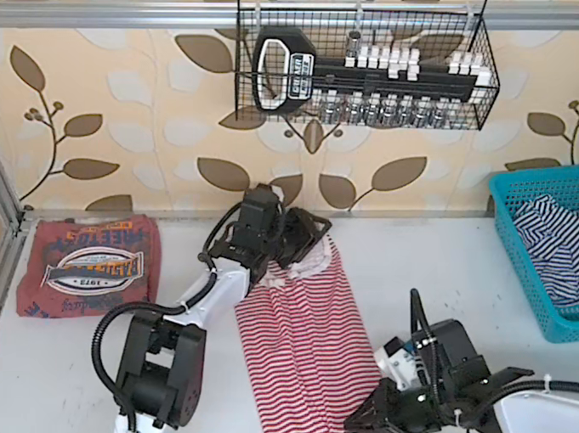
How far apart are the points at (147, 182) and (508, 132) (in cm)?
67.5
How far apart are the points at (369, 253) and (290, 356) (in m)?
0.277
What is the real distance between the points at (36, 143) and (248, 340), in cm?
53.0
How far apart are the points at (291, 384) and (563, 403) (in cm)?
46.3
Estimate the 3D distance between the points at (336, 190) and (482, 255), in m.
0.303
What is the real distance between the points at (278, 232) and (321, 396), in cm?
26.6
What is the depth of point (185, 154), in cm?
116.7
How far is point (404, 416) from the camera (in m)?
0.812
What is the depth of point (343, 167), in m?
1.182
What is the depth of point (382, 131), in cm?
112.4
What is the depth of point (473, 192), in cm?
121.9
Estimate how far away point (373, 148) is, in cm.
114.1
